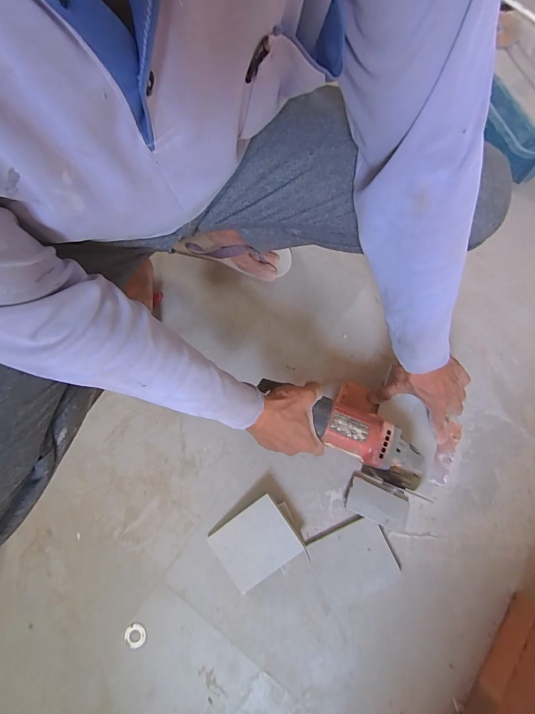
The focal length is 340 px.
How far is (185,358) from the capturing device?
0.34 m

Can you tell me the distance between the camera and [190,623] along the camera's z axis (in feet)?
1.64

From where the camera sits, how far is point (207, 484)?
0.55 meters

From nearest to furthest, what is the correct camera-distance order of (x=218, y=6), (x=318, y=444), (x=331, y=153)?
1. (x=218, y=6)
2. (x=331, y=153)
3. (x=318, y=444)

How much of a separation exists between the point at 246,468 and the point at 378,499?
0.21 meters

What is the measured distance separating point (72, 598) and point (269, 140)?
67.3cm

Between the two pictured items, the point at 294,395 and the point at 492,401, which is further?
the point at 492,401

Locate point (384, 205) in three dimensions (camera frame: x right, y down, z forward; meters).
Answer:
(0.106, -0.137, 0.305)

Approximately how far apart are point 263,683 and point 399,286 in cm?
56.7

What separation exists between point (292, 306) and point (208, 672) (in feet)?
1.89

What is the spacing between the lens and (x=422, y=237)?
31.2 centimetres

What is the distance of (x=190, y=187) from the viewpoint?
275 mm

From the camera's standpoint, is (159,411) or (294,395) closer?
(294,395)

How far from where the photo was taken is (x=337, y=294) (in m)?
0.63

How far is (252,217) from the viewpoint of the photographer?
0.41 meters

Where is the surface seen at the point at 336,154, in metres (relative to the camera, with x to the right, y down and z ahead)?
(0.072, -0.209, 0.350)

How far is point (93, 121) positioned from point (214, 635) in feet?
2.03

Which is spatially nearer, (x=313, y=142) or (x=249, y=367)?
(x=313, y=142)

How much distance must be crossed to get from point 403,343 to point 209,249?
15.05 inches

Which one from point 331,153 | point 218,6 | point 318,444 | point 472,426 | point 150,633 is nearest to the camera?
point 218,6

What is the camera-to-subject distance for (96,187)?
0.21 metres

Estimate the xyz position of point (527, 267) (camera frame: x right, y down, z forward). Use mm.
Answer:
(490, -168, 639)

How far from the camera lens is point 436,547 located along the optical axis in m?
0.52
